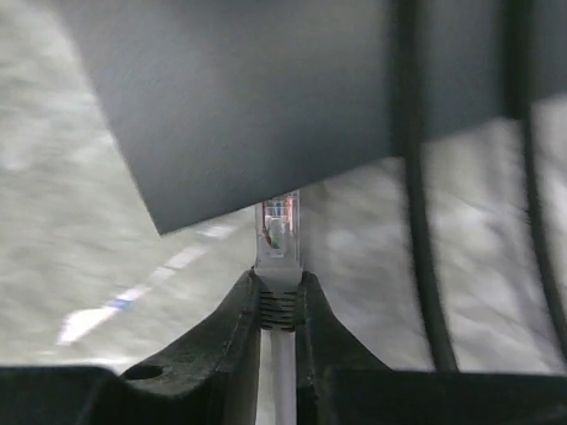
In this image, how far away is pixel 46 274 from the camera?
15.5 centimetres

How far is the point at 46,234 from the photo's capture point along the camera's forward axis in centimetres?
15.1

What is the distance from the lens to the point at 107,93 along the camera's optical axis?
138 millimetres

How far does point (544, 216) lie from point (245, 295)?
9.2cm

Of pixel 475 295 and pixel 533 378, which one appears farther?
pixel 475 295

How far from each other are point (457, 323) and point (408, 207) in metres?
0.043

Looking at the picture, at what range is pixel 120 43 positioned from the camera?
0.134 metres

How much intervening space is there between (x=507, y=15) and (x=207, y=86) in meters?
0.082

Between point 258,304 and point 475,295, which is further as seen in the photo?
point 475,295

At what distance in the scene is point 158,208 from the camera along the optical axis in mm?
147

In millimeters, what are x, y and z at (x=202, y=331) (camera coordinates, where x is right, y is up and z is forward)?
(-16, -24, 95)

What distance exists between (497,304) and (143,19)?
0.134 m

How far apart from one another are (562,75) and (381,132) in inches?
2.02

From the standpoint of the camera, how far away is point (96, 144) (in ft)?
0.467

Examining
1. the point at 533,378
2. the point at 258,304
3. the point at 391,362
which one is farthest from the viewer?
the point at 391,362

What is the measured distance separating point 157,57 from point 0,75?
0.148ft

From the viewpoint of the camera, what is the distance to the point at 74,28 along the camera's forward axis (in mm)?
133

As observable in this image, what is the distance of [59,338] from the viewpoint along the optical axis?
0.162 m

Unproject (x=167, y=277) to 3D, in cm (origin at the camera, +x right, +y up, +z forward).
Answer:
(-3.7, -2.1, 15.3)

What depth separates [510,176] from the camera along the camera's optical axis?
13.9 cm

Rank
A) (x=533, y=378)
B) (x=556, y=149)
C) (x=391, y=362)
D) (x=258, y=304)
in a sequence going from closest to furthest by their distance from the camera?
(x=533, y=378) → (x=258, y=304) → (x=556, y=149) → (x=391, y=362)

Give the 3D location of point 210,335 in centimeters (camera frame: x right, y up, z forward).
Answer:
(-1.4, -2.4, 9.3)

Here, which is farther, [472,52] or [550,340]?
[550,340]
